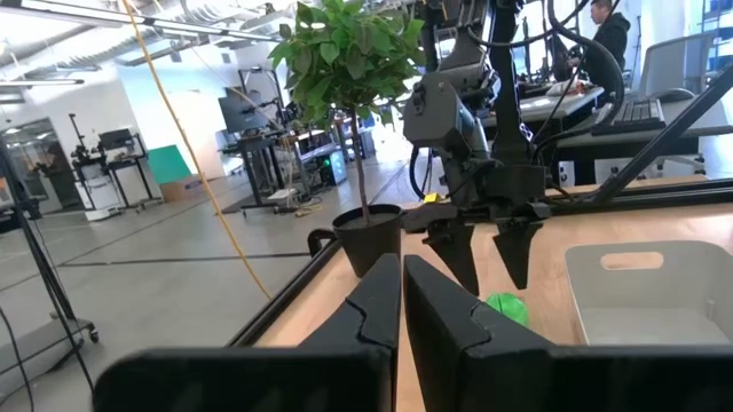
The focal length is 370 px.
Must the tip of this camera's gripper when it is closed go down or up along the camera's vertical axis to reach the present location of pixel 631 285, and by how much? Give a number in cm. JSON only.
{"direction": "down", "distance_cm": 6.5}

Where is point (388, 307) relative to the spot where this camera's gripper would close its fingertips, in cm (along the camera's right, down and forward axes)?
(-0.6, 0.0, -3.7)

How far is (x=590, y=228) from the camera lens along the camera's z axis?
24.95 inches

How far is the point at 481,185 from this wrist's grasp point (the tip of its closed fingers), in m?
0.319

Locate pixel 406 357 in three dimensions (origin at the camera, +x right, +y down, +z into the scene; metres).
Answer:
(0.041, 0.168, 0.421)

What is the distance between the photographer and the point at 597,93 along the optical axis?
129.4 cm

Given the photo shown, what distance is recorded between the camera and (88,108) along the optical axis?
566.0 centimetres

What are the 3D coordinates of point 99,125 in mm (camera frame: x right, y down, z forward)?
(-4239, -1328, 5747)

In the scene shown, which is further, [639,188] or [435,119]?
[639,188]

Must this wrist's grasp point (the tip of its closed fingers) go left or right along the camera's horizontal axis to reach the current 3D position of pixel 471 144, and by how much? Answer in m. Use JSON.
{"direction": "right", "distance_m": 0.105}

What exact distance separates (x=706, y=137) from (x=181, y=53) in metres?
6.214

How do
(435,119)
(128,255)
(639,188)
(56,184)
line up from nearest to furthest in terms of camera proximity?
(435,119), (639,188), (128,255), (56,184)

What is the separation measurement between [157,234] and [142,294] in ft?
6.860

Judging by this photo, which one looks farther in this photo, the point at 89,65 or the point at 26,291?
the point at 89,65

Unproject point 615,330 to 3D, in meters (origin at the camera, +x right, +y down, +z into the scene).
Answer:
(0.261, 0.128, 0.389)

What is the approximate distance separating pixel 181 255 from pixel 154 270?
12.50 inches

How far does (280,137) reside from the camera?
5.006m

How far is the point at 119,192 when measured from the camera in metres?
5.935

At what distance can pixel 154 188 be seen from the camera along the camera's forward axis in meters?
6.125

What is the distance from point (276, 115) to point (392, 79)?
4880 mm

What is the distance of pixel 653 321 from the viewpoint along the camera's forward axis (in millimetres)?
390

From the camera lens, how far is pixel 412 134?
38.1cm

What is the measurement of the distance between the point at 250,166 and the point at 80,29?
10.293 feet

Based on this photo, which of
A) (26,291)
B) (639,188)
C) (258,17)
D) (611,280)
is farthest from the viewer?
(258,17)

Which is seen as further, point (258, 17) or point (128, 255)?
point (258, 17)

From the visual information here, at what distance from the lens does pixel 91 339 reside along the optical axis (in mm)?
2511

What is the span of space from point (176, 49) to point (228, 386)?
6.332m
